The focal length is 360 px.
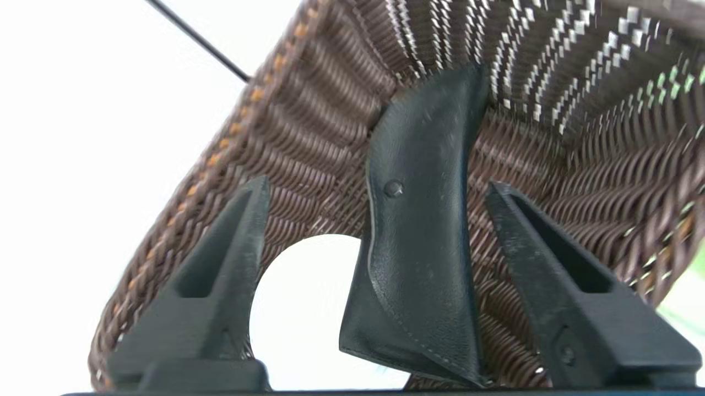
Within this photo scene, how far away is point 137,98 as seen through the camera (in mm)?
375

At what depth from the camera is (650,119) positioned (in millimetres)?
164

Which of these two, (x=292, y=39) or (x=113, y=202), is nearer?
(x=292, y=39)

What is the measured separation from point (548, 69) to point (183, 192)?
8.39 inches

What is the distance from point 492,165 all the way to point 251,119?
0.161m

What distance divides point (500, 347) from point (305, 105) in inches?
6.94

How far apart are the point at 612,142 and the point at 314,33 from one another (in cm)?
17.1

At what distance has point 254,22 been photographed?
35.2 cm

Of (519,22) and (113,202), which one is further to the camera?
(113,202)

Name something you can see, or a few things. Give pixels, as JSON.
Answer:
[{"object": "black leather case", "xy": [423, 248]}]

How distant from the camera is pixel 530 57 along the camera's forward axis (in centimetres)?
19.9

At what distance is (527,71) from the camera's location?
208 mm

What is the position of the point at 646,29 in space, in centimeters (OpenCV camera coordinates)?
(12.5, -7.3, 14.9)

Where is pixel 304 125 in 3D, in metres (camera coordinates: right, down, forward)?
(-0.030, -0.048, 0.229)

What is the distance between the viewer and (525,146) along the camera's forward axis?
0.239 meters

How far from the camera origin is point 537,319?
0.097m

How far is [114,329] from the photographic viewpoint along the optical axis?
0.186 m

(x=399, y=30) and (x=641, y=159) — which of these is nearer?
(x=641, y=159)
